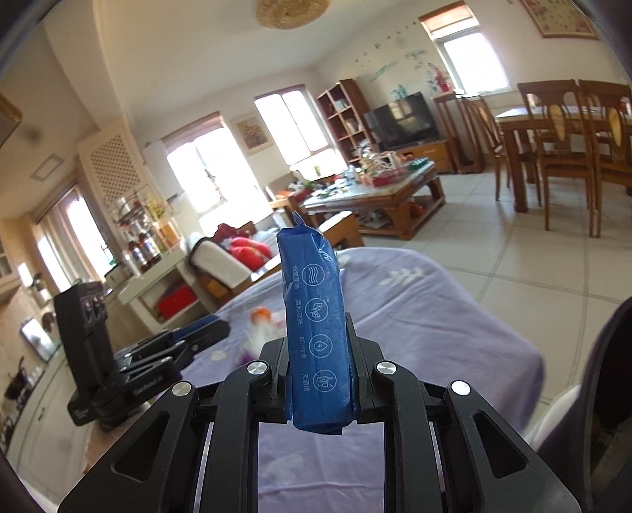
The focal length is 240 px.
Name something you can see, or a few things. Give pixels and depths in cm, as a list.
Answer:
- blue wet-wipe packet (318, 336): 8.5 cm

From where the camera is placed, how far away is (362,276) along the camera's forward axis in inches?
17.16

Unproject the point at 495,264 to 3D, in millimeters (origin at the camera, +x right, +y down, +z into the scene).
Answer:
(1058, -6, 1167)

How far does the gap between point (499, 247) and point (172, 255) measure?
192.1 centimetres

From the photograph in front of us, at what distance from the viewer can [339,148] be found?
412.4 centimetres

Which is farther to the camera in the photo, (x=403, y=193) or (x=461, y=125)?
(x=461, y=125)

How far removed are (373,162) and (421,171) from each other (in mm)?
590

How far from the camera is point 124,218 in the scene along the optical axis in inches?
45.99

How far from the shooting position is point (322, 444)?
205 mm

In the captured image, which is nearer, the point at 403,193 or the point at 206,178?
the point at 403,193

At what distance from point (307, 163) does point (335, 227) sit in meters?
3.085

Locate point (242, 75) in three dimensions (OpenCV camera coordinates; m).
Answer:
(-1.154, -2.943, 2.806)

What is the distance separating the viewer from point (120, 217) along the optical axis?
1.151m

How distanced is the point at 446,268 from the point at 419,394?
152.5cm

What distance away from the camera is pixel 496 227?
4.681ft

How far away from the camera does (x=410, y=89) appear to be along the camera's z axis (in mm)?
2725

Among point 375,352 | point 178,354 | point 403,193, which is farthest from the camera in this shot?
point 403,193

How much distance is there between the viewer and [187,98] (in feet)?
8.349
